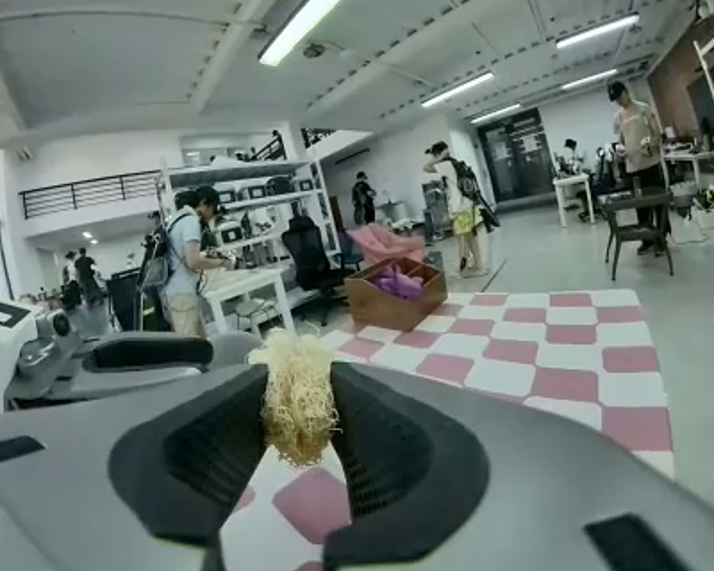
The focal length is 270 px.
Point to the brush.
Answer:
(302, 402)

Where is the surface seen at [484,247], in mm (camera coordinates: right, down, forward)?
(1601, -432, 3287)

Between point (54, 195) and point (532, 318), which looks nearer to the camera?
point (532, 318)

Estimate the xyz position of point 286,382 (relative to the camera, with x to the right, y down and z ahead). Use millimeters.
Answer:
(-24, 35, 93)

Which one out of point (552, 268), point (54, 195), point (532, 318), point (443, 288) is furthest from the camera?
point (54, 195)

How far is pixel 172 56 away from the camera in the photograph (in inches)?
60.16

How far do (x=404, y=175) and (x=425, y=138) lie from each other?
2.865 ft

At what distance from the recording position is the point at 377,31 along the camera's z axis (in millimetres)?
2133

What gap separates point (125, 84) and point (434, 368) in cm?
337.8

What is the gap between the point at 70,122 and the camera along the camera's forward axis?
1.494 meters

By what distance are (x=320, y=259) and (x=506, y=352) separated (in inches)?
106.36

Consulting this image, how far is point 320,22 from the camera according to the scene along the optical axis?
1.783m

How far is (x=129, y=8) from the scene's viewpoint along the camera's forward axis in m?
0.815

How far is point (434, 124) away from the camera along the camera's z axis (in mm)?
4725

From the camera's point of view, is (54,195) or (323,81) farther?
(54,195)

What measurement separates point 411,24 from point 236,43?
1937mm

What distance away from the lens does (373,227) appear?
3.197 meters

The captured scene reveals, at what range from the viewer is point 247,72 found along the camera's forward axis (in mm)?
2245
